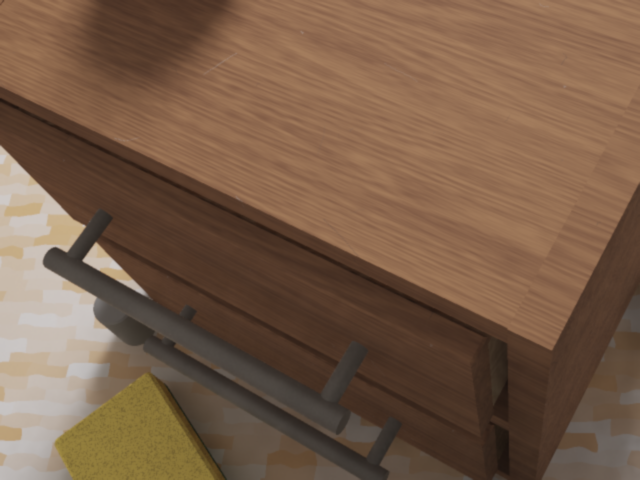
**Question:** Looking at this photo, what's the depth of pixel (67, 167)?
**Answer:** 36.4 cm.

**Question:** Pixel (179, 302) vs pixel (285, 380), which is nearer the lens?
**Answer:** Pixel (285, 380).

**Question:** Which sits in front relative to the camera, pixel (433, 144) or pixel (314, 431)?
**Answer:** Pixel (433, 144).

**Question:** For this image, determine the depth of pixel (190, 375).
**Answer:** 49.1 cm.

**Question:** Range to pixel (222, 265)?
**Answer:** 36.3 cm.

**Question:** Report the point-to-point distance between pixel (190, 375) and pixel (222, 265).
**Answer:** 14.7 cm.

